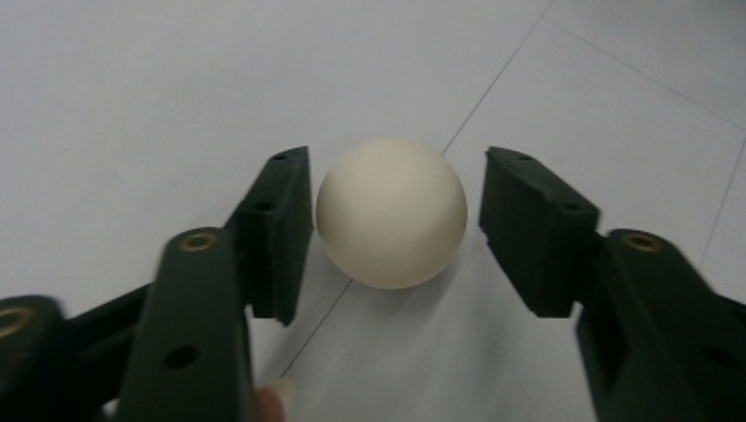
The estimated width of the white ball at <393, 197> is 3.5 centimetres.
